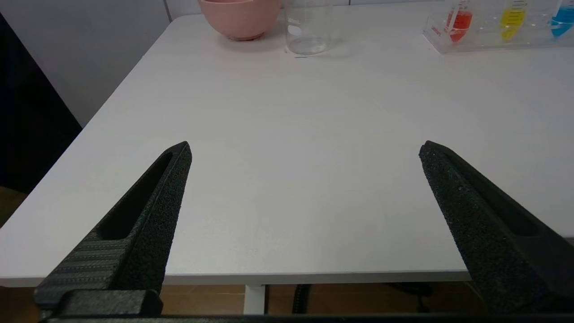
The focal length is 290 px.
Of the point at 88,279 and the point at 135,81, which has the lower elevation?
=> The point at 135,81
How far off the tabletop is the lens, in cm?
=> 21.5 centimeters
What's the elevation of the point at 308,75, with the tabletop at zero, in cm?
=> 0.0 centimeters
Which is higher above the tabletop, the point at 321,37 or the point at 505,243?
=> The point at 505,243
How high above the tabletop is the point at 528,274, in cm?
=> 14.6 centimeters
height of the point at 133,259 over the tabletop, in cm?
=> 15.0 centimeters
